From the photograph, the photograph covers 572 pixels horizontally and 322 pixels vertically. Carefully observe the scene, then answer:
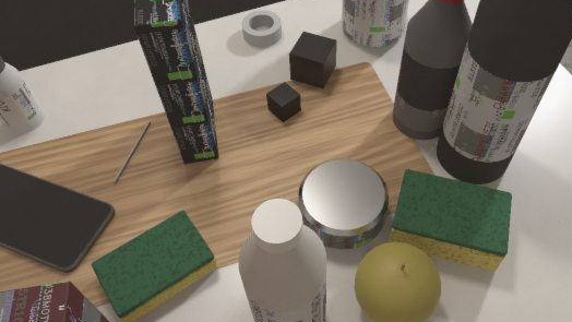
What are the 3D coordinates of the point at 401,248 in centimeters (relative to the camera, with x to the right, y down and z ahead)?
(9.5, 7.1, 42.0)

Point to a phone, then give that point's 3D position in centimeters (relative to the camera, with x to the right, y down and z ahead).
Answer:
[31, 216], at (-24.3, 5.3, 52.0)

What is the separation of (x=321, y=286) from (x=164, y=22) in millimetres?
232

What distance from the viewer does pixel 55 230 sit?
0.510m

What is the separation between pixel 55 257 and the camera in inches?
19.43

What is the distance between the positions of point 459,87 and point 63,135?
0.421 metres

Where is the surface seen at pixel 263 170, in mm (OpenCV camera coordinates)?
(-22, 10, 546)

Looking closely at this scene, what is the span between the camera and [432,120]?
53.0 cm

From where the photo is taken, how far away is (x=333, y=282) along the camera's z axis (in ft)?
1.547

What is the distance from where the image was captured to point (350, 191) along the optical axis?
483 millimetres

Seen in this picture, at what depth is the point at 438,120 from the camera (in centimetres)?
53.2

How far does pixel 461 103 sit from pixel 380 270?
0.552 feet

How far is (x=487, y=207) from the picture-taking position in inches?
18.15

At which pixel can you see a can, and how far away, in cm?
[344, 202], 47.7 cm

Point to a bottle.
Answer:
(519, 38)

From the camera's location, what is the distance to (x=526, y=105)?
424 millimetres
